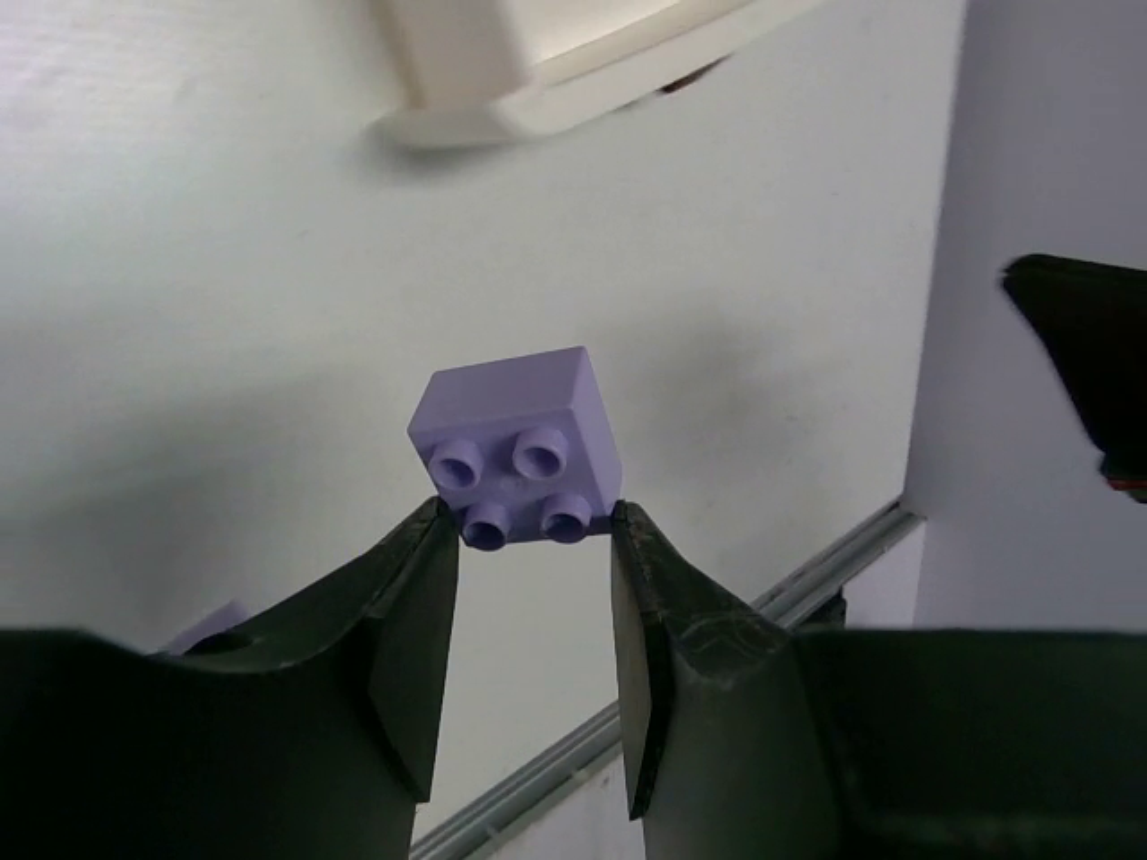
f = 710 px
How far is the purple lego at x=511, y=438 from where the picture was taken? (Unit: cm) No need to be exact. Its depth is about 12 cm.
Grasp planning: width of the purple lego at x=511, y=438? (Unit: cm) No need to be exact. Around 4 cm, I'd say.
